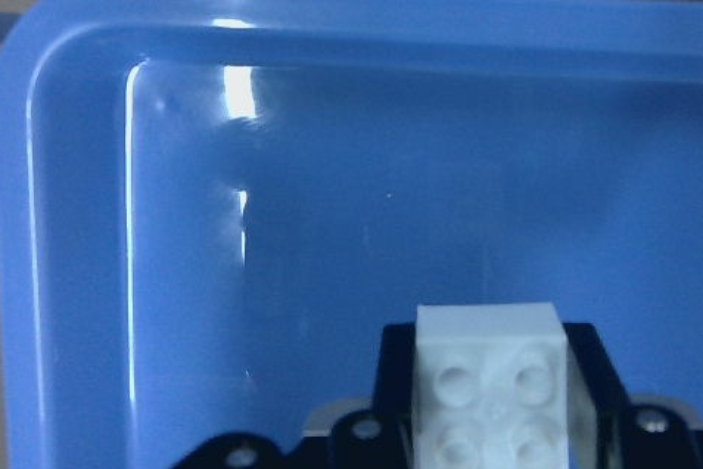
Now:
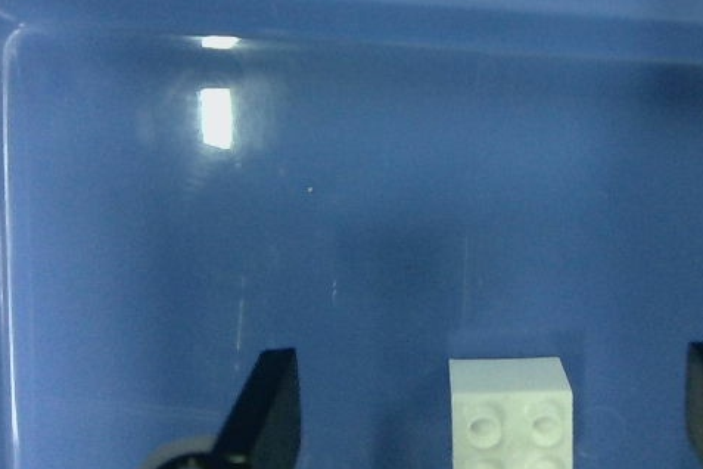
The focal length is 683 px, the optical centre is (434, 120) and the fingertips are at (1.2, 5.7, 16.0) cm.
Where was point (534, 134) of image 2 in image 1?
[558, 145]
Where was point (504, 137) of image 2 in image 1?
[532, 147]
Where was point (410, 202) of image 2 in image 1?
[448, 201]
